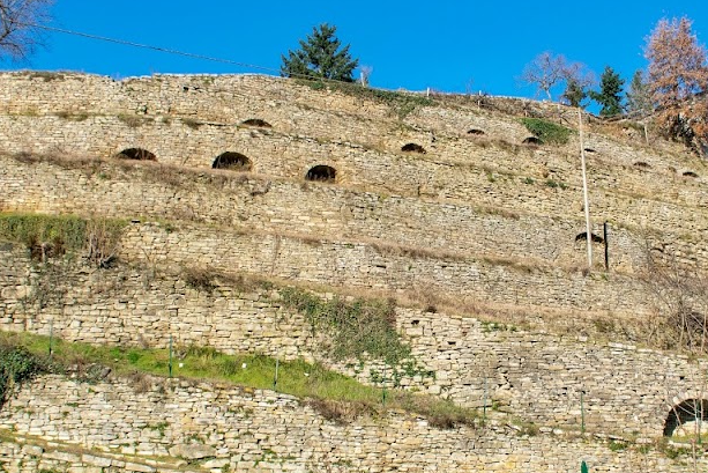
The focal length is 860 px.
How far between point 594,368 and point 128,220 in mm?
11428

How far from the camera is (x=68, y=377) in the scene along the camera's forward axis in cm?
1535

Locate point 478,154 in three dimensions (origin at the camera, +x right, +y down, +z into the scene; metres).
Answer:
(4.45, -2.89, 30.32)

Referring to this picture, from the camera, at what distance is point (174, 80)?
3006cm

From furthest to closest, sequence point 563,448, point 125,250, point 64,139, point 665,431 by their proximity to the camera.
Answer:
1. point 64,139
2. point 125,250
3. point 665,431
4. point 563,448

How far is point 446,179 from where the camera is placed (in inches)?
1096

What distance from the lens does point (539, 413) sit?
55.6 ft

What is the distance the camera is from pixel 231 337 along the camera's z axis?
18.8 meters

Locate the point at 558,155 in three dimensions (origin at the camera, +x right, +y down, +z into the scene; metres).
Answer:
(7.60, -3.00, 31.41)

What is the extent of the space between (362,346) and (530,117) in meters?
21.0

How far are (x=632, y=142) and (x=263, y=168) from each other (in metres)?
17.7

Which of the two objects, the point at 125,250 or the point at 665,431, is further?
the point at 125,250

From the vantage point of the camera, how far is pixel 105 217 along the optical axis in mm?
21595

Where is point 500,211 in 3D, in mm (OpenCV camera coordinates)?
(4590, -790, 26501)

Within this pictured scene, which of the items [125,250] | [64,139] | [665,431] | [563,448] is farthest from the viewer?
[64,139]

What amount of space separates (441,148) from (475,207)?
17.3 feet

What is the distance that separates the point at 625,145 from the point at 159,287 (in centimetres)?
2246

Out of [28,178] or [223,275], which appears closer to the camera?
[223,275]

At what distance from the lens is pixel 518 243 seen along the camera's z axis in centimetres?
2570

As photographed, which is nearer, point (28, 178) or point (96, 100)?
point (28, 178)

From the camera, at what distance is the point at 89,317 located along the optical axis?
61.8 ft

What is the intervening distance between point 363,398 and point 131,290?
5.72m

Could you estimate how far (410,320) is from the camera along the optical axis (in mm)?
18489
